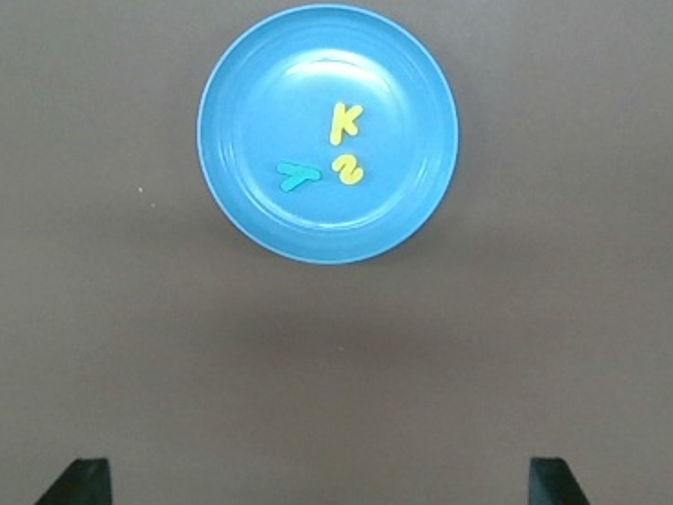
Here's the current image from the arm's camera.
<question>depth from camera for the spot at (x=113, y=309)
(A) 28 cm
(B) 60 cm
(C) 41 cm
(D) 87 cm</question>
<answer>(B) 60 cm</answer>
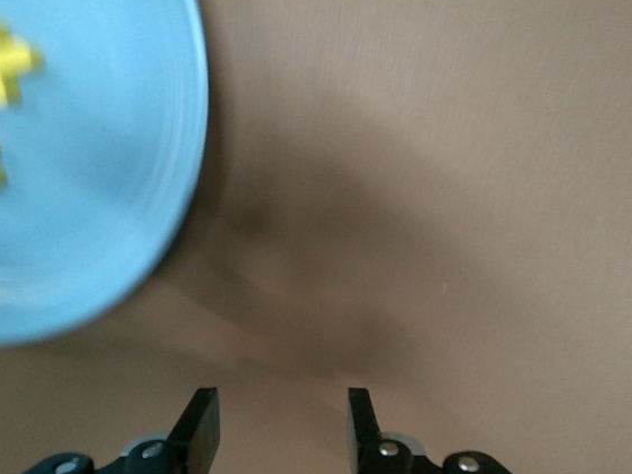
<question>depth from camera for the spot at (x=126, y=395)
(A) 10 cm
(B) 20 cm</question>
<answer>(B) 20 cm</answer>
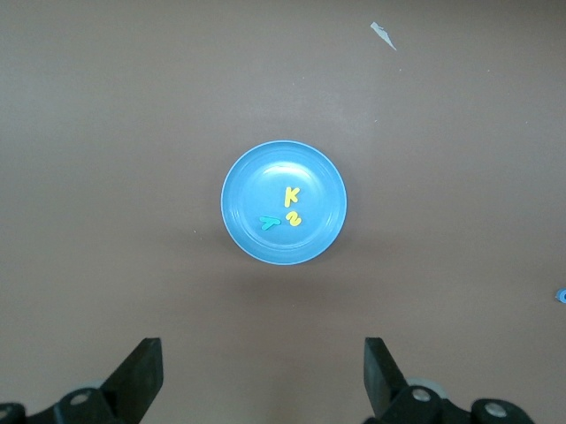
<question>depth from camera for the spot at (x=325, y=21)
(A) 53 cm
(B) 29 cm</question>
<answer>(A) 53 cm</answer>
